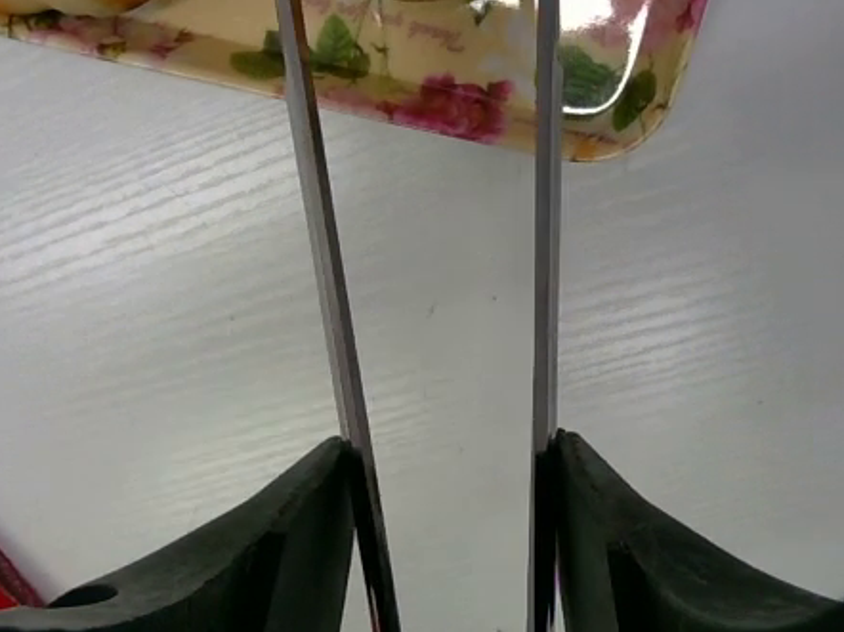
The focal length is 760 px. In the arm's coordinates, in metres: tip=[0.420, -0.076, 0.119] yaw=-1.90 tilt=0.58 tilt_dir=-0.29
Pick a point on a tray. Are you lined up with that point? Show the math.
Tray: pixel (445, 67)
Going straight down, the gripper lands at: (473, 329)
Offset right in the picture ≈ -0.006 m
Offset up in the picture ≈ 0.075 m
Picture right, in the arm's axes = (cos(yaw), sin(yaw)) = (cos(-1.90), sin(-1.90)) = (-0.323, -0.946)
Picture up, in the arm's axes = (-sin(yaw), cos(yaw)) = (0.946, -0.323)
Move = offset right × picture right + offset up × picture up = -0.006 × (-0.323, -0.946) + 0.075 × (0.946, -0.323) = (0.073, -0.019) m
New position = tip + move = (0.420, -0.076) + (0.073, -0.019) = (0.493, -0.095) m
Length of the move = √(0.073² + (-0.019)²) = 0.075 m
Lined up (within 0.02 m)? 0.075 ≥ 0.02, so no
